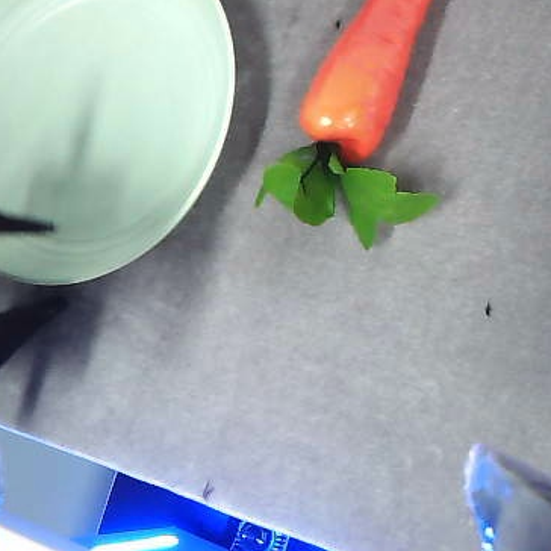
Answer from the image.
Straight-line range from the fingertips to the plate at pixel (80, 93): 32.8 cm.
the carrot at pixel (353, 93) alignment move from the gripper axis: Right: 5.2 cm / up: 6.2 cm.
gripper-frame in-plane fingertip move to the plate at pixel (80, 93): Left: 9.2 cm / up: 5.8 cm.
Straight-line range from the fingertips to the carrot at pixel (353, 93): 22.2 cm.
